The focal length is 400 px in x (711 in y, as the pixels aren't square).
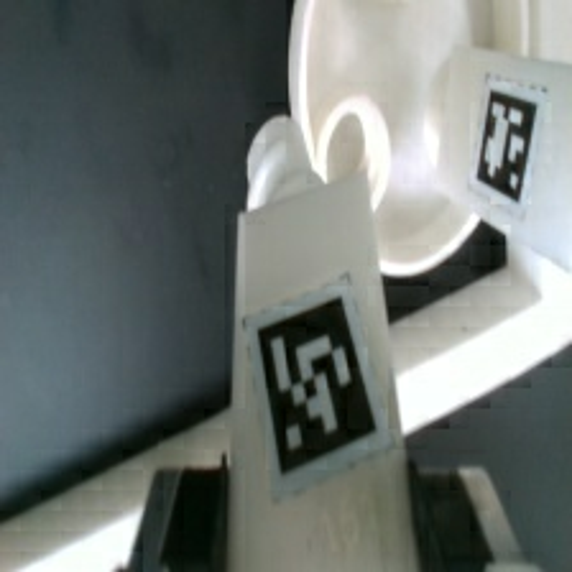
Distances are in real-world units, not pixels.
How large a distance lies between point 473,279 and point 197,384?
156 millimetres

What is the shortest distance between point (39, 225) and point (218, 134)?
0.088m

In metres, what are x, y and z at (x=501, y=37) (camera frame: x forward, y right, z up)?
(0.182, 0.095, 0.062)

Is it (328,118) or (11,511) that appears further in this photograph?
(11,511)

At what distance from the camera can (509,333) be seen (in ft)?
0.662

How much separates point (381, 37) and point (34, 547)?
218mm

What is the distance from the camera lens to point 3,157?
185mm

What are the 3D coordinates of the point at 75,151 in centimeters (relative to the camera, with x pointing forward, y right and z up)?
(18.8, -10.0, 3.4)

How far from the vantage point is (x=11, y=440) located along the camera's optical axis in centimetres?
21.0

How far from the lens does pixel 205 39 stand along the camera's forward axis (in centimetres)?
18.7

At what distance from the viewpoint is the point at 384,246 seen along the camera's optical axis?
0.647 ft

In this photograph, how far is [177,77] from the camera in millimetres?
188

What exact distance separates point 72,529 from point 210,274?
9.7cm

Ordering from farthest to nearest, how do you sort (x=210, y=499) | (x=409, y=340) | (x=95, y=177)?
(x=409, y=340), (x=95, y=177), (x=210, y=499)

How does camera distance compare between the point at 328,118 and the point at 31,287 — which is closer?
the point at 328,118

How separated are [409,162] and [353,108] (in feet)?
0.137

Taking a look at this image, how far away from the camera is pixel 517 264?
0.724 ft

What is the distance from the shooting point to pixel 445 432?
9.67 inches

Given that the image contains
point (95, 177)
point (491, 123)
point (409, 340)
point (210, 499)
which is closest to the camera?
point (210, 499)

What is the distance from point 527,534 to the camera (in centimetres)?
27.0

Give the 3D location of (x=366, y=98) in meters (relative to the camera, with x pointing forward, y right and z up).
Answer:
(0.177, 0.034, 0.045)

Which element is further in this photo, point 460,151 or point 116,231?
point 116,231

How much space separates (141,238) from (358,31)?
0.118 m
